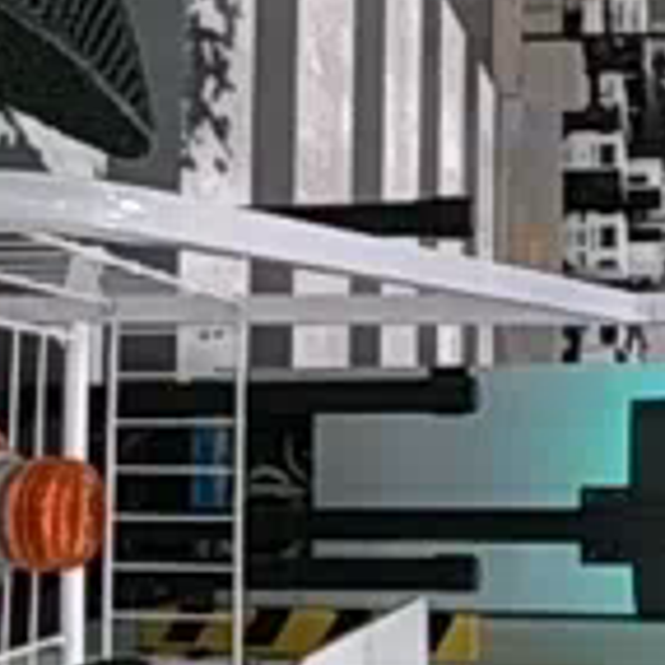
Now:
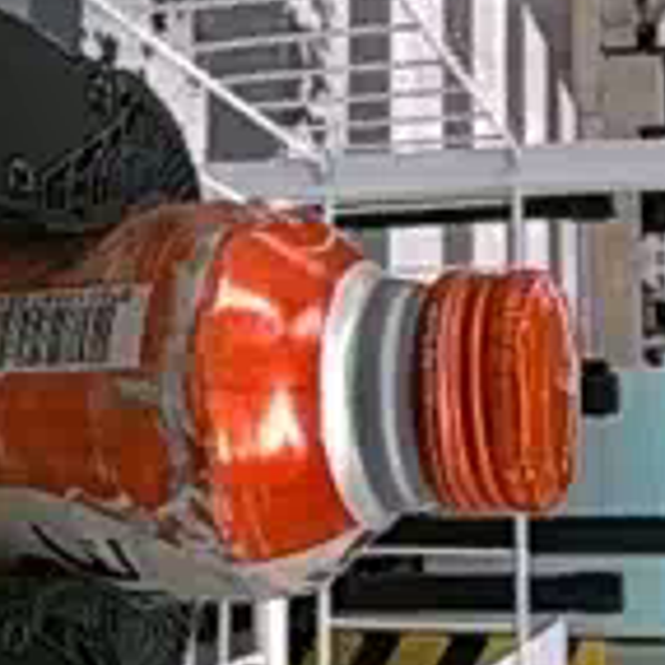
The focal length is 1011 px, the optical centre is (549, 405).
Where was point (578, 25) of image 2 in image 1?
[500, 12]
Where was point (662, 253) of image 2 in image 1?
[583, 233]
